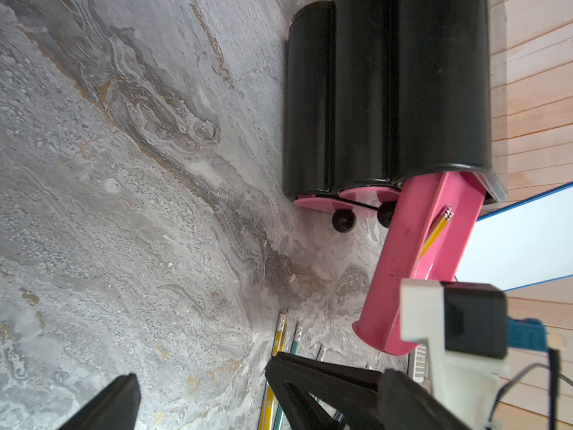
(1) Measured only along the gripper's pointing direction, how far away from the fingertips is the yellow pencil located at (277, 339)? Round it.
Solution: 15cm.
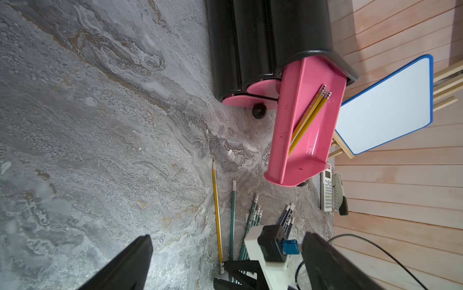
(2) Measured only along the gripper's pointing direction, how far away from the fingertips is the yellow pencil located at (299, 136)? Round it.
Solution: 17cm.
